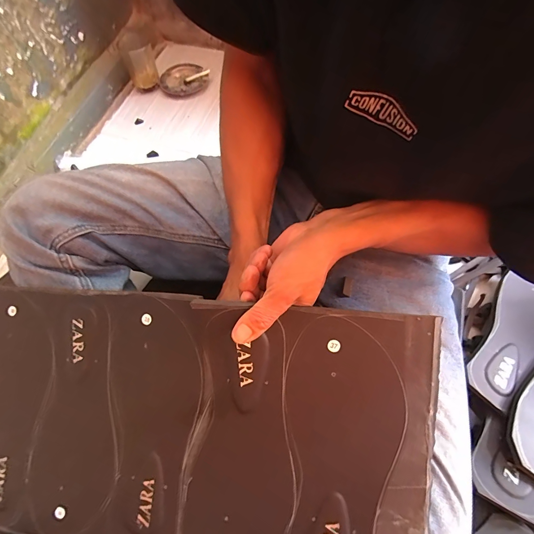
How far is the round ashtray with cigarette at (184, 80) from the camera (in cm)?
75.6
